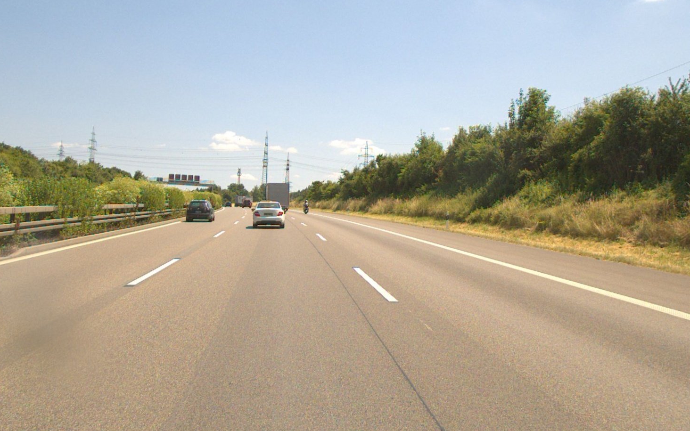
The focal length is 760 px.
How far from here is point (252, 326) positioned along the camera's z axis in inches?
371

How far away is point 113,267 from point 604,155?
2697 centimetres

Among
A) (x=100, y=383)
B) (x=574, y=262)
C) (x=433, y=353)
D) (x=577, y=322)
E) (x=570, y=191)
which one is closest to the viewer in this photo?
(x=100, y=383)

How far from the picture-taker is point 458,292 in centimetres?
1313

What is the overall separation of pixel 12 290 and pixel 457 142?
5937 centimetres

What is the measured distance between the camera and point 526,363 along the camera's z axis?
24.4 ft

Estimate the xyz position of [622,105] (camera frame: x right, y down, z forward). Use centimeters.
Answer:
(1317, -499, 3650)

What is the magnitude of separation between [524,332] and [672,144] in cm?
2663

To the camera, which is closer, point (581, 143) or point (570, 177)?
point (570, 177)

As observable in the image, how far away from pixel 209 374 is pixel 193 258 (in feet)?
43.2

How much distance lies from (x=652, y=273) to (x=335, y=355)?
12.0m

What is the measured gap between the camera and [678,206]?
27930 mm

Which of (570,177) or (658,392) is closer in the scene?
(658,392)

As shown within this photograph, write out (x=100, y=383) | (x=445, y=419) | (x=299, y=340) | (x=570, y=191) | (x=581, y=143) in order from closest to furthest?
(x=445, y=419) < (x=100, y=383) < (x=299, y=340) < (x=570, y=191) < (x=581, y=143)

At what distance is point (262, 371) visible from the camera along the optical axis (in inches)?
268

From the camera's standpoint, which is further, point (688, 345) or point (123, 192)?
point (123, 192)

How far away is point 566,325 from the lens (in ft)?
32.4

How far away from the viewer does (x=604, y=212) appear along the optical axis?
31771mm

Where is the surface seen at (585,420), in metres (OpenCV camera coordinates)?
(1.71, 1.39, 5.49)

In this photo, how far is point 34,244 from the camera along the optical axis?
70.5 ft

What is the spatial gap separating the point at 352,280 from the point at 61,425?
9.84m

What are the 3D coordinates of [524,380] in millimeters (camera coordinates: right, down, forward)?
(1555, 1361, 6683)

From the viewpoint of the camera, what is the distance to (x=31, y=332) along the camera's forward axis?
28.5ft
